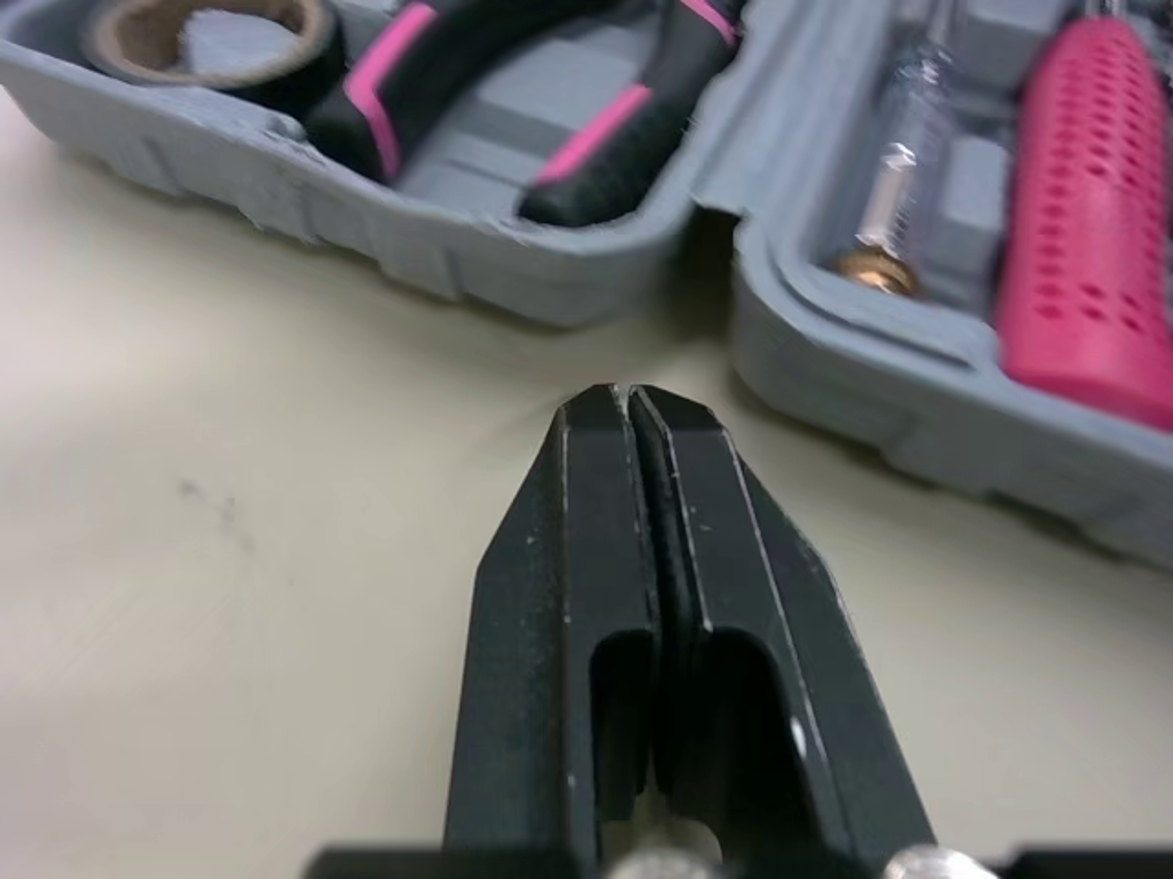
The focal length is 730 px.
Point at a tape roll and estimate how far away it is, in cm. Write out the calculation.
Location: (132, 41)
Edges: (88, 58), (345, 58)
Apparent span = 345 - 88 = 257 px
True span ≈ 4.1 cm
Distance from the camera = focal length × true span / apparent span = 730 × 4.1 / 257 = 11.6 cm
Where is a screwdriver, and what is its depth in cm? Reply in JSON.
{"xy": [882, 260], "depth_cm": 9.6}
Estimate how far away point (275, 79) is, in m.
0.117
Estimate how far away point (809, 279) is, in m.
0.083
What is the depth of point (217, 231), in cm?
11.3
